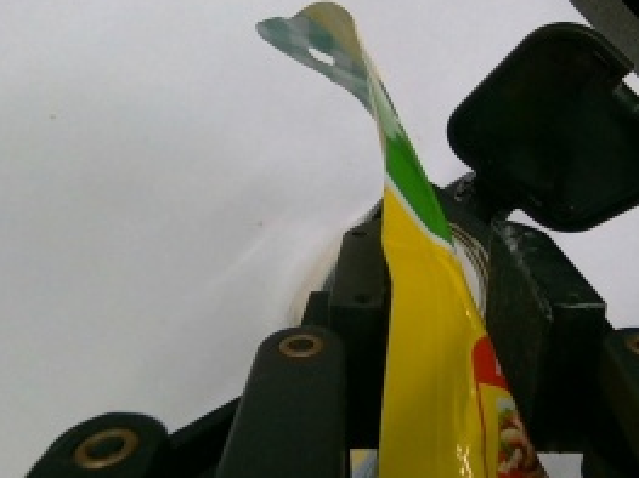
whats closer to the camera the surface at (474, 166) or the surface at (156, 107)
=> the surface at (474, 166)
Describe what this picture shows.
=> A black gripper is holding a shiny yellow, green and red package above a plain whitish surface.
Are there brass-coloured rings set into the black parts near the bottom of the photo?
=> Yes, there are.
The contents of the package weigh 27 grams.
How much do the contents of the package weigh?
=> 27 grams
